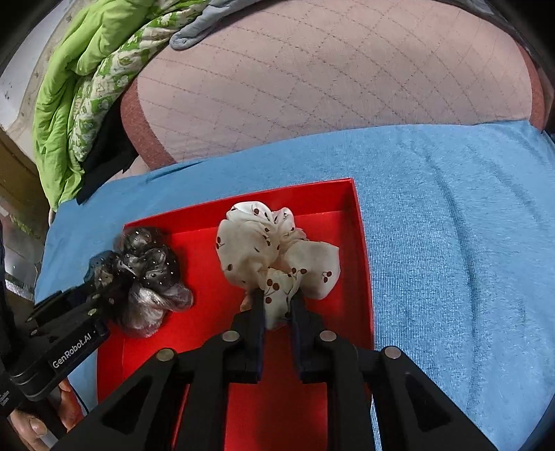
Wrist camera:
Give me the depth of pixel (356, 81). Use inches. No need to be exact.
~7 inches
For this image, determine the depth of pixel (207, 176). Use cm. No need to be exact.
~25 centimetres
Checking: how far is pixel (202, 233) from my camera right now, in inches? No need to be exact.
~8 inches
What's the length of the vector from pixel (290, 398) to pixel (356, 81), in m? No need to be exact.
~0.30 metres
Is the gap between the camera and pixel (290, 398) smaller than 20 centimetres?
yep
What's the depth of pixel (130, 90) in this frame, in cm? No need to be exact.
~21 centimetres
